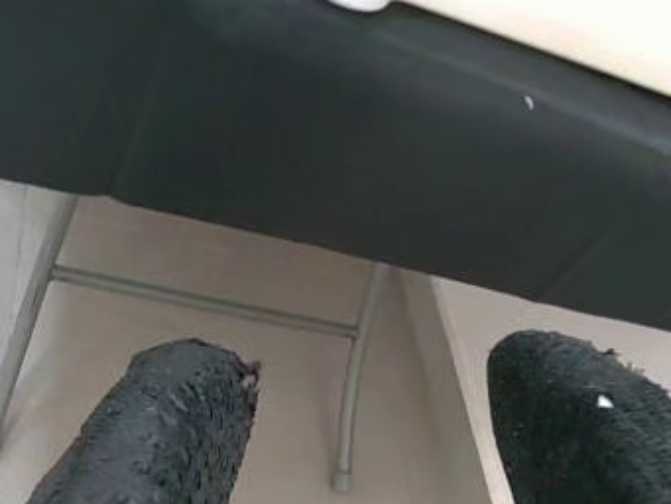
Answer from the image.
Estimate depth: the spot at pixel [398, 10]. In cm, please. 30.2 cm from the camera.
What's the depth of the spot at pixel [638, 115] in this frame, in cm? Maybe 35.6 cm.
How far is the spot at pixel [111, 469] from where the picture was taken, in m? 0.064 m from the camera.
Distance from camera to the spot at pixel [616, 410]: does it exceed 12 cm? No
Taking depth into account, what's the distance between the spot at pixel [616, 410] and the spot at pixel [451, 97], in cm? That's roughly 24.2 cm.
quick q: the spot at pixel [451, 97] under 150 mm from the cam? No
